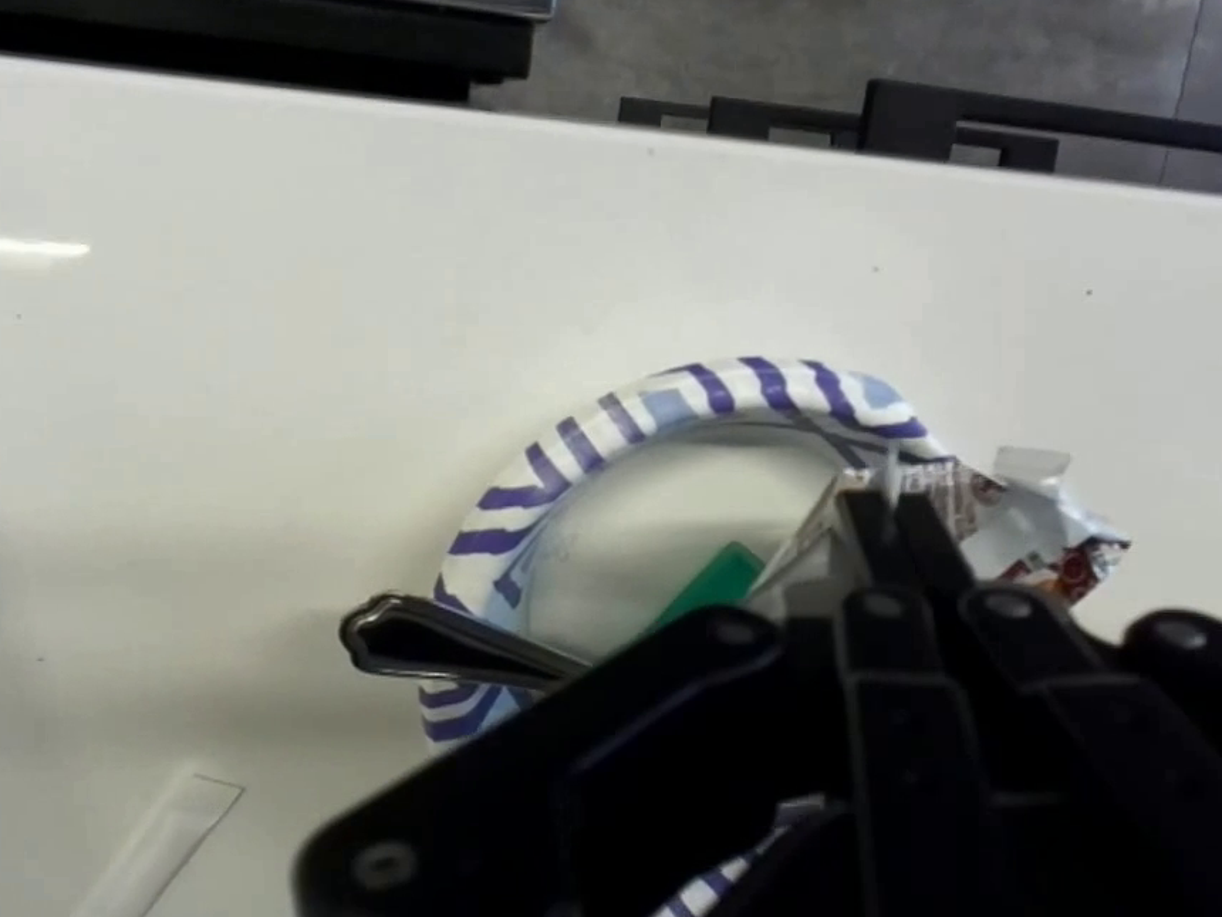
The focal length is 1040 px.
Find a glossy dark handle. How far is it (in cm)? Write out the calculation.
Position in the image: (442, 643)
Endpoints: (338, 629), (566, 654)
Span in pixels = sqrt((566 - 338)^2 + (654 - 629)^2) = 229 px
True span ≈ 4.8 cm
Distance = focal length * true span / span in pixels = 1040 * 4.8 / 229 = 21.8 cm
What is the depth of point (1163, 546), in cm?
31.1
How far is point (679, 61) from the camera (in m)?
1.106
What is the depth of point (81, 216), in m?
0.224
